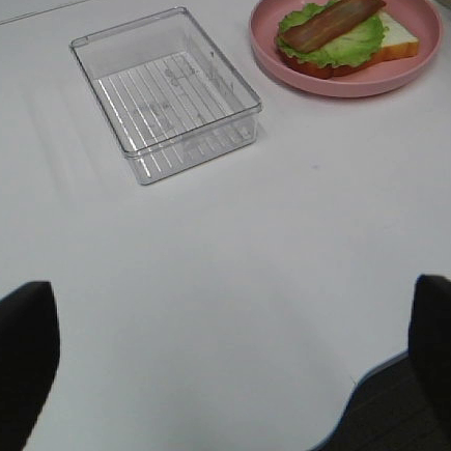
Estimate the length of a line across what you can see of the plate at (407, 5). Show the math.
Actual size ~ 20.3 cm
Opposite edges: (250, 35), (441, 35)
Apparent size = 441 - 250 = 191 px
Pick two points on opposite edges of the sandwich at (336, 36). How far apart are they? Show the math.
Actual size ~ 13.8 cm
Opposite edges: (278, 51), (396, 21)
Apparent size = sqrt((396 - 278)**2 + (51 - 21)**2) = 122 px
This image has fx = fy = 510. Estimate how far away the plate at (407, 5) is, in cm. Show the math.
Depth = focal length * actual size / apparent size = 510 * 20.3 / 191 = 54.2 cm
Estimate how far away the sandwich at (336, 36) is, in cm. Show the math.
Depth = focal length * actual size / apparent size = 510 * 13.8 / 122 = 57.7 cm
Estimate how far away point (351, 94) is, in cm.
51.8
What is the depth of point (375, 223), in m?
0.43
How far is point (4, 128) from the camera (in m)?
0.53
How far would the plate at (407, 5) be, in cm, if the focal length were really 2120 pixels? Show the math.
Depth = focal length * actual size / apparent size = 2120 * 20.3 / 191 = 225.3 cm
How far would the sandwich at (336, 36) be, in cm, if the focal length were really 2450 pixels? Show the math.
Depth = focal length * actual size / apparent size = 2450 * 13.8 / 122 = 277.1 cm
